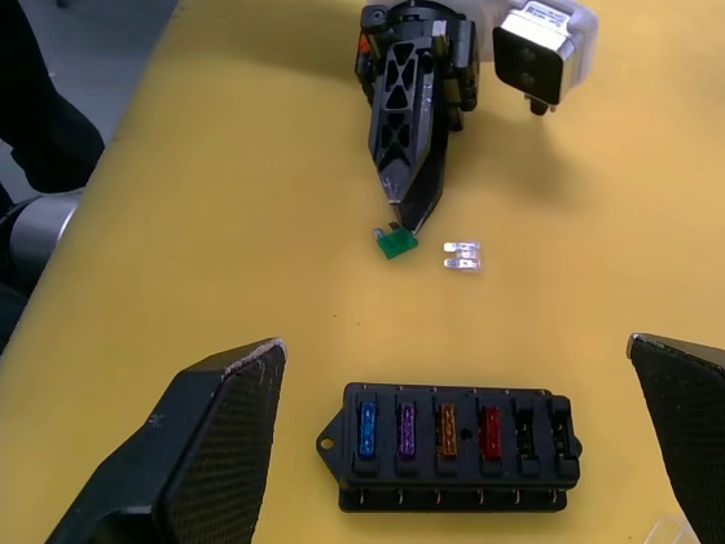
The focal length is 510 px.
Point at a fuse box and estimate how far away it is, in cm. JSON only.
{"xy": [451, 447], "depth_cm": 18.9}
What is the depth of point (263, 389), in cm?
9.1
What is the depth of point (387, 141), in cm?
24.3
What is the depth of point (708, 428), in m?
0.08
